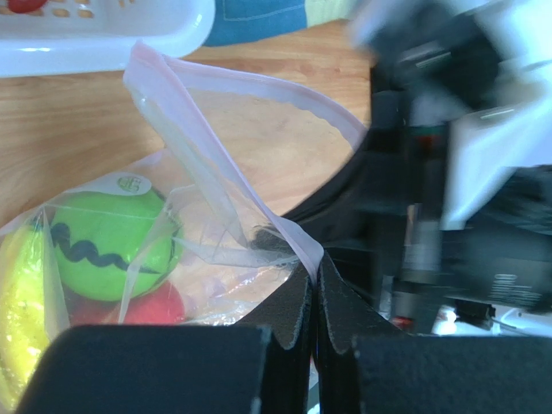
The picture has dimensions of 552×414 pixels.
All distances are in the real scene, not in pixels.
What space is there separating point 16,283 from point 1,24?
171 millimetres

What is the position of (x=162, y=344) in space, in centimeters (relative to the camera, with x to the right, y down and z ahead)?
(-1.0, 1.2, 3.5)

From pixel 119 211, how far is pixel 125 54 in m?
0.10

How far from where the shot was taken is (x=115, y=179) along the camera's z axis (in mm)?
304

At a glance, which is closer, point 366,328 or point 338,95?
point 366,328

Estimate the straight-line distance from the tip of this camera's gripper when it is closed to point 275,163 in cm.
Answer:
27.8

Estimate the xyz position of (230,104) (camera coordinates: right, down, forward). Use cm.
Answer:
(-4.4, -10.2, 37.8)

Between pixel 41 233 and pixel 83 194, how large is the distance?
3.7 cm

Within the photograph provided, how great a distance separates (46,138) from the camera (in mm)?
296

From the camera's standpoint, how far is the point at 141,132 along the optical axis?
33.4 centimetres

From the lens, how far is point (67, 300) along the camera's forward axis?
0.26 meters

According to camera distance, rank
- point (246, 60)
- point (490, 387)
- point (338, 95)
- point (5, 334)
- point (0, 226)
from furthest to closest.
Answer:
point (338, 95), point (246, 60), point (0, 226), point (5, 334), point (490, 387)

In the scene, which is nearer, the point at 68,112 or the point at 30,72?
the point at 30,72

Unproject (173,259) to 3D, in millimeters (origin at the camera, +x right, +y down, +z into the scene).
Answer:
(-71, 37, 272)

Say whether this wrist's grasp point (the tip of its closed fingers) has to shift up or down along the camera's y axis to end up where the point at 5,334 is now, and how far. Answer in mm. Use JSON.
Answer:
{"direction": "down", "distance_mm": 57}

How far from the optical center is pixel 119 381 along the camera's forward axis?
32 mm

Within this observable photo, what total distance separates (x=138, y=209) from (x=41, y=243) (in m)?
0.06

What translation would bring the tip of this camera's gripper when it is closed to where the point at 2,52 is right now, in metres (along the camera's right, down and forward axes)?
(-0.144, -0.094, 0.043)

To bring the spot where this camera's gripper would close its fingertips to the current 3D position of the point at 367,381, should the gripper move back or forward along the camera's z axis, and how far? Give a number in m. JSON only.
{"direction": "back", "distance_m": 0.116}

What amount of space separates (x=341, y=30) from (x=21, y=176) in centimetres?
36.3

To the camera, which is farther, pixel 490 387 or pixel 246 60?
pixel 246 60

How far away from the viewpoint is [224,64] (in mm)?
369

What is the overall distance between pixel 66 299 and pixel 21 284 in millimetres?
28

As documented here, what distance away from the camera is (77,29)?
29.4cm

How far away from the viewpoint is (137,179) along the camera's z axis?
0.31m

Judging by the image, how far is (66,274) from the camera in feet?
0.85

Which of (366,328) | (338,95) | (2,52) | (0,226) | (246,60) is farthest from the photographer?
(338,95)
